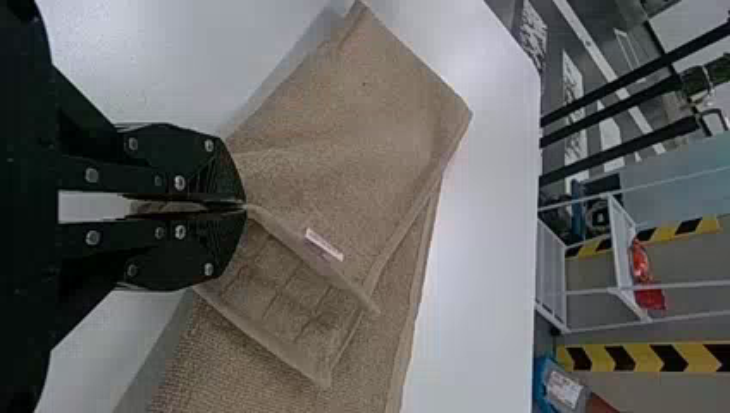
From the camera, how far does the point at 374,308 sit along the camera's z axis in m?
0.279

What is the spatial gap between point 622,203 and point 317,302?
8.005ft

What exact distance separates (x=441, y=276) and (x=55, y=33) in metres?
0.338

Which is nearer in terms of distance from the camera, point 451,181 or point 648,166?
point 451,181

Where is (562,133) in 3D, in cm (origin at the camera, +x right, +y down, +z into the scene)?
(112.5, -42.1, 218.3)

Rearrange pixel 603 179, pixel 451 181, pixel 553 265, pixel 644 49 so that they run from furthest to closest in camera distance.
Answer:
pixel 644 49, pixel 603 179, pixel 553 265, pixel 451 181

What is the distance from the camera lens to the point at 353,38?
0.362 m

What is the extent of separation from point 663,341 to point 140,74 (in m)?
2.151

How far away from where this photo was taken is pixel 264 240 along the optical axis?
24.6 cm

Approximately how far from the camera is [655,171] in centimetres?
215.2

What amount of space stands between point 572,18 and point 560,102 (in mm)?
2048

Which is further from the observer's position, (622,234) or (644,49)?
(644,49)

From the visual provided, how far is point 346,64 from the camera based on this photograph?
34.6 centimetres

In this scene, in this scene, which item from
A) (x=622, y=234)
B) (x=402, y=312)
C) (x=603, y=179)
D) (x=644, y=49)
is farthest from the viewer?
(x=644, y=49)

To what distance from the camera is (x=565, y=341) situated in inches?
77.55

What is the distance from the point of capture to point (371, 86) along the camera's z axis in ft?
1.171

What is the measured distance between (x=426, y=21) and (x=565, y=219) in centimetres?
236.0

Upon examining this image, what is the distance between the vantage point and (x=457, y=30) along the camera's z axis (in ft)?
1.848

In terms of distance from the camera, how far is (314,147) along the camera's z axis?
11.44 inches

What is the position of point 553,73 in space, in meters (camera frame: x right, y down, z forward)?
(1.660, -1.197, 3.371)

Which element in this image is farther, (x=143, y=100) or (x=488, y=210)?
(x=488, y=210)

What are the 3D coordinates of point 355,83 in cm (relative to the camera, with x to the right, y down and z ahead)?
(-1.4, -11.2, 34.5)

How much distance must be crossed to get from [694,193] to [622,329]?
80.8 cm
